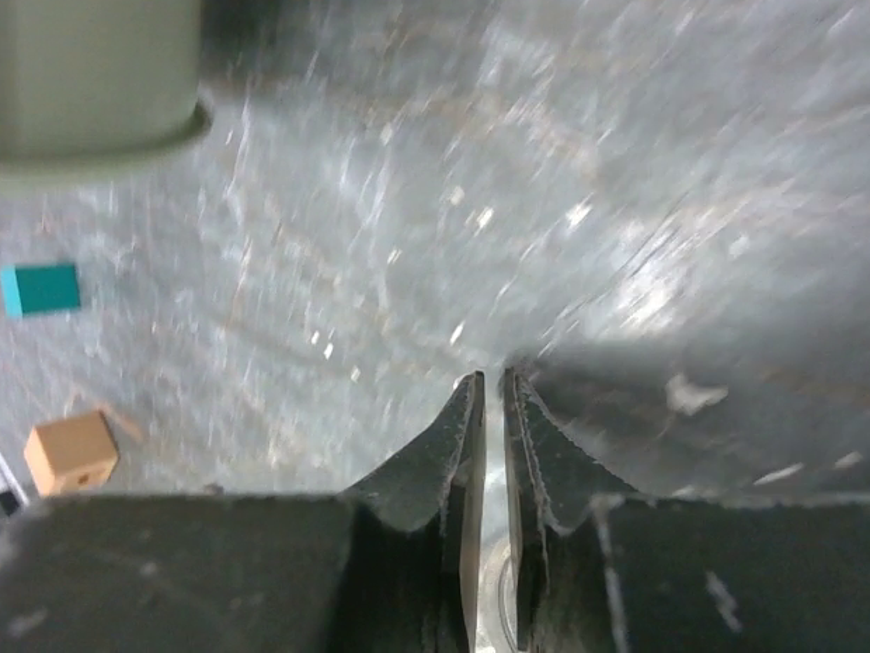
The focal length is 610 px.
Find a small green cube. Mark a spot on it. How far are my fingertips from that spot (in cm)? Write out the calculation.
Where the fingertips would meet: at (494, 386), depth ≈ 15.0 cm
Small green cube: at (38, 288), depth ≈ 30.1 cm
Ahead = object depth − fingertip depth = 30.1 − 15.0 = 15.1 cm
Right of the fingertips ≈ -23.0 cm
Down from the fingertips ≈ -3.1 cm
Straight-line distance = √(ahead² + right² + down²) = √(15.1² + (-23.0)² + (-3.1)²) = 27.7 cm
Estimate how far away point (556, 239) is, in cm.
14.1
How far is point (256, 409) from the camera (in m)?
0.229
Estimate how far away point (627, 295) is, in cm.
13.3
